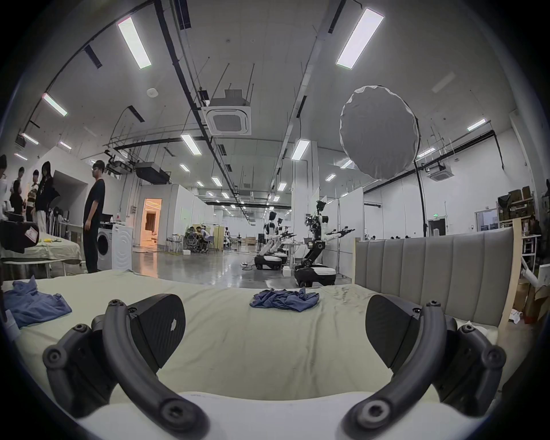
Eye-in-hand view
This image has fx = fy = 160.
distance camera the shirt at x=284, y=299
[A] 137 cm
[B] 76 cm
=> B
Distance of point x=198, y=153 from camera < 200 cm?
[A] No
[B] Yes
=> A
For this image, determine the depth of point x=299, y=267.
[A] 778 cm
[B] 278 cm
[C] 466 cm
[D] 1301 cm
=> B
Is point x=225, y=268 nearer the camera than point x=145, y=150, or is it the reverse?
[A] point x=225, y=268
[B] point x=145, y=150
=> A
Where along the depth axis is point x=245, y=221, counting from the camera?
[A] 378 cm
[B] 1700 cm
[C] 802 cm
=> C
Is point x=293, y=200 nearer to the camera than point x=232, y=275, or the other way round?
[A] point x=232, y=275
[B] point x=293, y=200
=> A
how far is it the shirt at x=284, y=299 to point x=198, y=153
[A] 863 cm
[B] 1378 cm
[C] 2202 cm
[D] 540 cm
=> D
